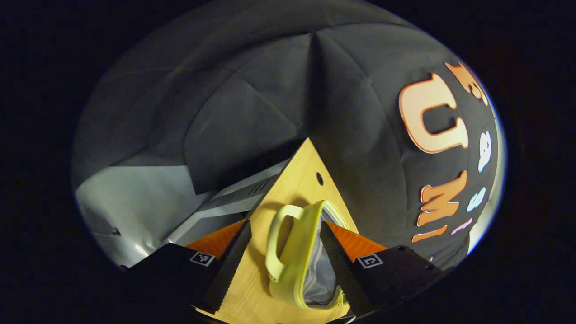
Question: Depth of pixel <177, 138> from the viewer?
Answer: 53.2 centimeters

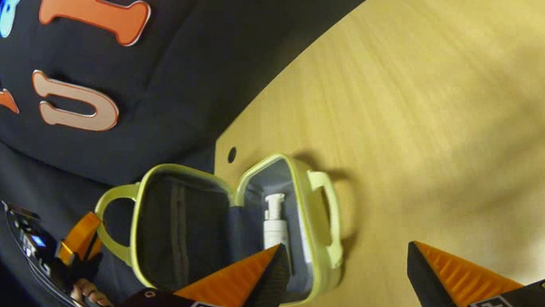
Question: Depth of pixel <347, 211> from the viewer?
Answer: 38.8 centimeters

